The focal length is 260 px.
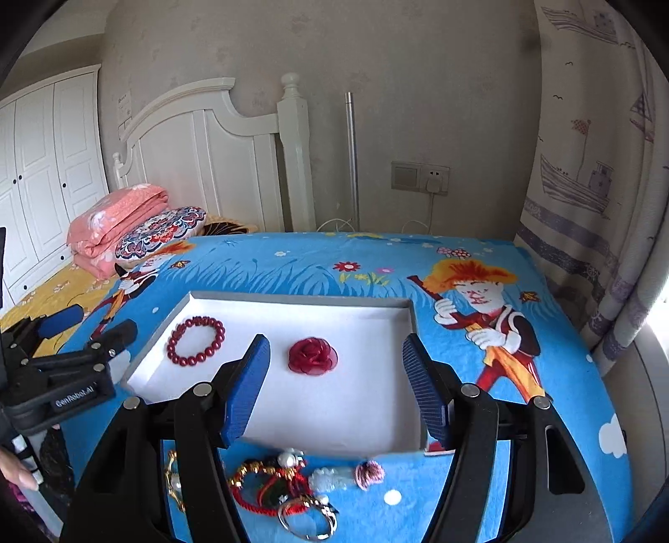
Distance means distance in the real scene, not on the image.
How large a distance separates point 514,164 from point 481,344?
613 mm

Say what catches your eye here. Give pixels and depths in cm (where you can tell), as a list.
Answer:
- red fabric rose (312, 355): 23.0 cm
- tray (292, 299): 29.8 cm
- tangled bracelets (284, 484)
- beaded bracelet (196, 341)
- shallow box (376, 369): 23.6 cm

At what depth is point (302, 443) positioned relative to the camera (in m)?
0.176

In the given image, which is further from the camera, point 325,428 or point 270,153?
point 270,153

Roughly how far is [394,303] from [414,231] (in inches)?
22.43

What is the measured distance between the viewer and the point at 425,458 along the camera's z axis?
156mm

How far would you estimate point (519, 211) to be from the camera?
619mm

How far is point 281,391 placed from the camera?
8.68 inches

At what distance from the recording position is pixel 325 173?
803 millimetres

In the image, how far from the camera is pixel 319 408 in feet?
0.671

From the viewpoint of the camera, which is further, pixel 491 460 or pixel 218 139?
pixel 218 139

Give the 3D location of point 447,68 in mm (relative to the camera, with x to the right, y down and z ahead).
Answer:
(307, -575, 491)

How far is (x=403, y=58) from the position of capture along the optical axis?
20.43 inches

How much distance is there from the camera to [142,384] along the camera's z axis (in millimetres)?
208

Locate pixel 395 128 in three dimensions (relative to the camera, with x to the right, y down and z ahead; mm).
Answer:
(171, -428, 649)

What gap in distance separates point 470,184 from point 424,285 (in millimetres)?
491

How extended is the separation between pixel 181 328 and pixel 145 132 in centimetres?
132.7
